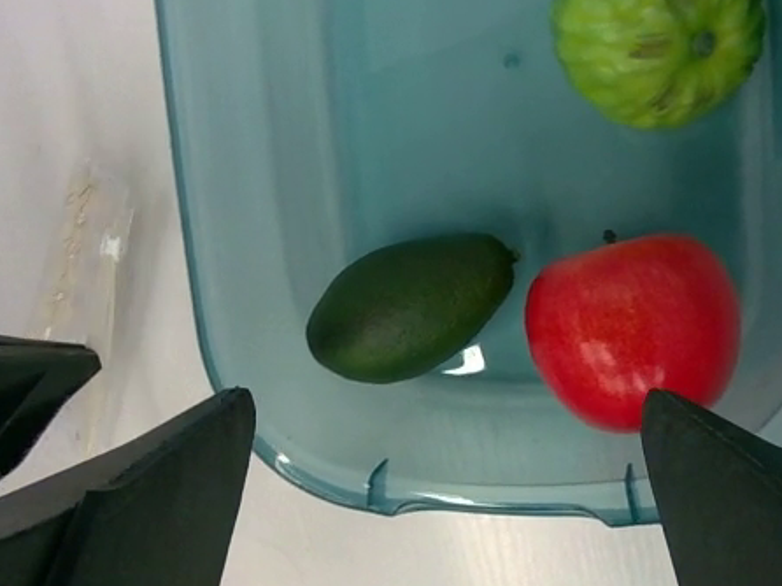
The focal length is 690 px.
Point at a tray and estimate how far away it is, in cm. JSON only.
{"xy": [184, 151], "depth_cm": 28.2}
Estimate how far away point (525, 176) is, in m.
0.318
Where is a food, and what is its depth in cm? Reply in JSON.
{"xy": [407, 307], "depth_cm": 28.6}
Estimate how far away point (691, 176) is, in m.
0.293
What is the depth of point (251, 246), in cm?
37.4
